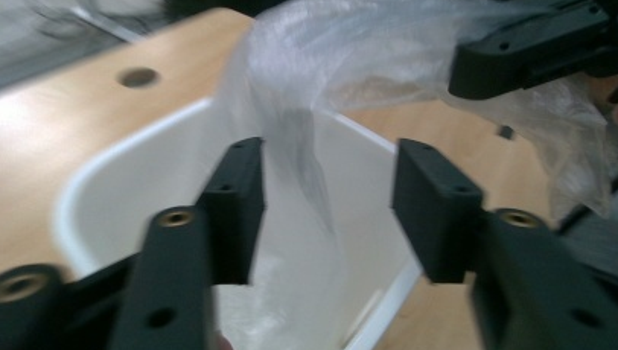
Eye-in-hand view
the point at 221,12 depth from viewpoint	1.9 ft
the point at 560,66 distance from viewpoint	0.3 ft
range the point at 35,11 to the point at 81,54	1.8 ft
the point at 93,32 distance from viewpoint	5.4 ft
